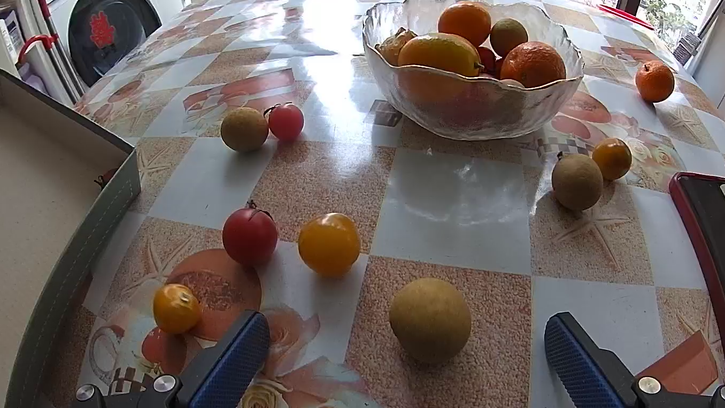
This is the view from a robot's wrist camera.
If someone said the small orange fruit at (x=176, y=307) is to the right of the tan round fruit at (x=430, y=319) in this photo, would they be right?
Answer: No.
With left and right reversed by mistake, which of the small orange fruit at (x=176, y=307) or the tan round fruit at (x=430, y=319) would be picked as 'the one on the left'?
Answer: The tan round fruit.
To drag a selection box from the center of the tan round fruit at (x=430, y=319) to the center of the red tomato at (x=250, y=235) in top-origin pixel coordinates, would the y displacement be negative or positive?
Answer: Negative.
